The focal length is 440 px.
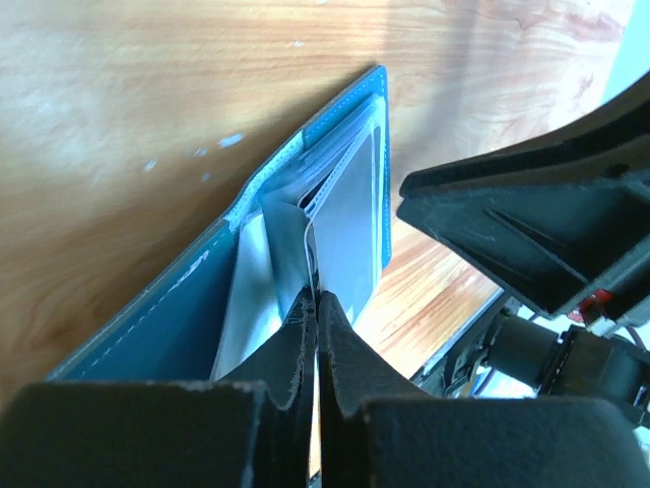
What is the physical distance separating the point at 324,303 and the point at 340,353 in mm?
38

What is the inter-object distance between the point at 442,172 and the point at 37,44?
15.6cm

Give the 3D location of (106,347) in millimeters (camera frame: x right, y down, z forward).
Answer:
(-52, 24, 102)

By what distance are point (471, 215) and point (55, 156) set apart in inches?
5.73

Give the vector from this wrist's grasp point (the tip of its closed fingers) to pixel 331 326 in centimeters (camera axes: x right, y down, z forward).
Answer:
(0.4, 0.1, -4.1)

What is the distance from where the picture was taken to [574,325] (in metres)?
0.43

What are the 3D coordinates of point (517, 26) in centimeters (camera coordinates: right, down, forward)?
(11.6, -13.1, 26.5)

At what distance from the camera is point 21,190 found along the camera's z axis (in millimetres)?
91

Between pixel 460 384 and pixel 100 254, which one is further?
pixel 460 384

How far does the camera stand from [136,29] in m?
0.10

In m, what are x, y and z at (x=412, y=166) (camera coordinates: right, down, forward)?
(0.044, -0.039, 0.224)

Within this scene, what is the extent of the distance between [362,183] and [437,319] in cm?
20.9

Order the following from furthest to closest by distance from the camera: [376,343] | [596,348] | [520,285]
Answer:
[596,348] > [376,343] > [520,285]

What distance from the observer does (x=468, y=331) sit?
42.2 cm

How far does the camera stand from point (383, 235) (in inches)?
8.24

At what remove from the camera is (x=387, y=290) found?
0.826ft

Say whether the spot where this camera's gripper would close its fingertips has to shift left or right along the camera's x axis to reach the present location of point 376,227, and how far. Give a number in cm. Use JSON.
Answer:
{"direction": "right", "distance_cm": 2.5}

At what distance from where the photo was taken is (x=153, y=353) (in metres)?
0.12

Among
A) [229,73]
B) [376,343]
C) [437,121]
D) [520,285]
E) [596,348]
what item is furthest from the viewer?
[596,348]

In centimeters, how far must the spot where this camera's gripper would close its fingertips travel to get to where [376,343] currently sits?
12.9

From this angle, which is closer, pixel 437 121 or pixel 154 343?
pixel 154 343

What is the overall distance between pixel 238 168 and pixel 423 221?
87 mm

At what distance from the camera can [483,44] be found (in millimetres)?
237

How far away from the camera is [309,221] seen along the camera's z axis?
12.6 cm

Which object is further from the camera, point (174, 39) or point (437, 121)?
point (437, 121)

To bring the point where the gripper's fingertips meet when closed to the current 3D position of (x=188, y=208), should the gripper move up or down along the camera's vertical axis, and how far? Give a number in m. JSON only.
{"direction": "up", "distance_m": 0.029}

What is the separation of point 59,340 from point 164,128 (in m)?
0.06
